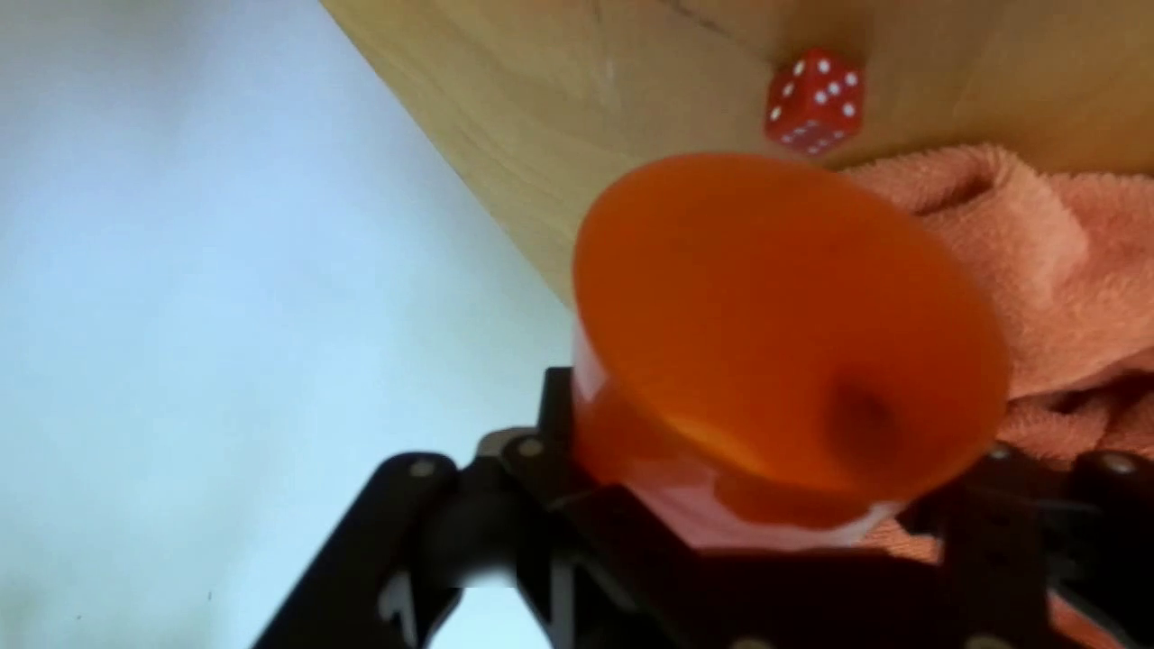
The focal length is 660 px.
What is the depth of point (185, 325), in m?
0.521
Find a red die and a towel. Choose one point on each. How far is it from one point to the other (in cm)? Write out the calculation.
Red die: pixel (819, 86), depth ≈ 13.9 cm
Towel: pixel (1048, 233), depth ≈ 15.7 cm
Offset in the image plane ≈ 6.7 cm
Depth offset = 15.7 − 13.9 = 1.8 cm
Distance = √(offset in the image plane² + depth offset²) = √(6.7² + 1.8²) = 6.9 cm
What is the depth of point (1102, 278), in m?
0.155
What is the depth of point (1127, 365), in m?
0.210
